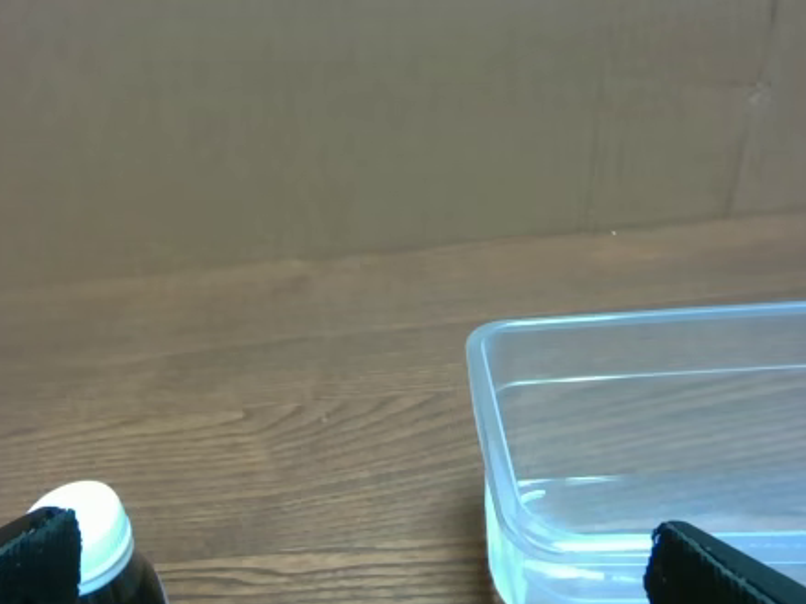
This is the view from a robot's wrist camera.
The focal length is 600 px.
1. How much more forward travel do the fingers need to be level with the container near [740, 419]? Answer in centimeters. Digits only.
18
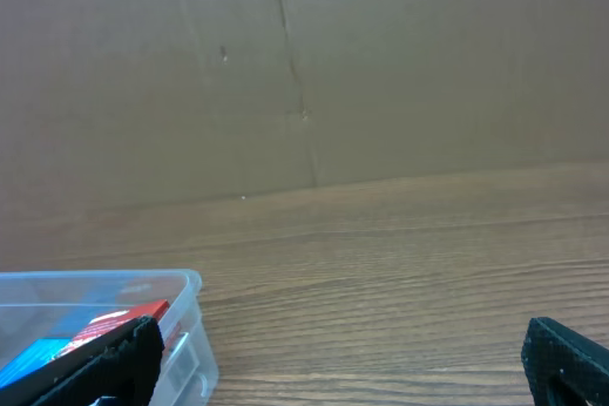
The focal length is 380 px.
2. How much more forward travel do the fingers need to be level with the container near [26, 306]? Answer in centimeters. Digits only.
20
